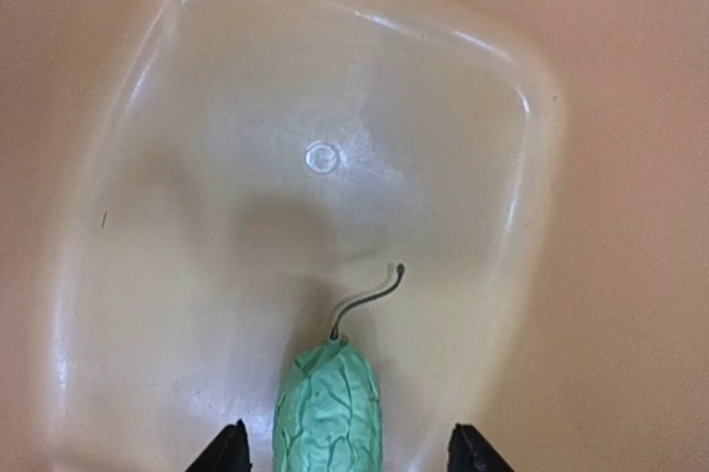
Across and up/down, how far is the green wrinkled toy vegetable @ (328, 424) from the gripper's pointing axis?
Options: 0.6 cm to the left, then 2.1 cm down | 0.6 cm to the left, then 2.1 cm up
0.6 cm to the left, then 2.1 cm down
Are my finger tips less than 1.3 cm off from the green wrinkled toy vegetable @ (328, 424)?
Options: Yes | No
No
